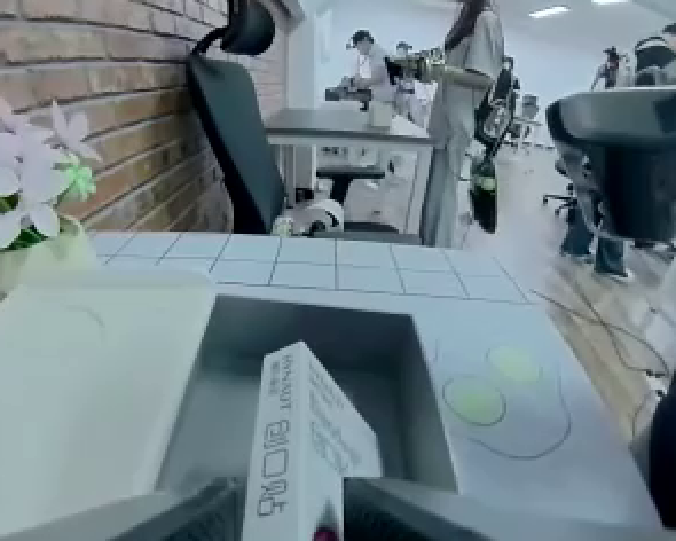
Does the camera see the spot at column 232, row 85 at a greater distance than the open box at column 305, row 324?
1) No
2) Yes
2
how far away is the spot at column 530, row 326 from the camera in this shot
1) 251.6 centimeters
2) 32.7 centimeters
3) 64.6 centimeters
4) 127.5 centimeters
2
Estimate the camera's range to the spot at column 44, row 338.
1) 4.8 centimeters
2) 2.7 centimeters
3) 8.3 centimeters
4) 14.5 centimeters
4
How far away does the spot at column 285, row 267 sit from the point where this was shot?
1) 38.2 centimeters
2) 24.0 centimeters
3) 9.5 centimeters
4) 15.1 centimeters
1
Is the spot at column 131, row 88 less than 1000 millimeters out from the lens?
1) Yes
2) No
1
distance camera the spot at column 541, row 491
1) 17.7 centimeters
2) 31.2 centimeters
1
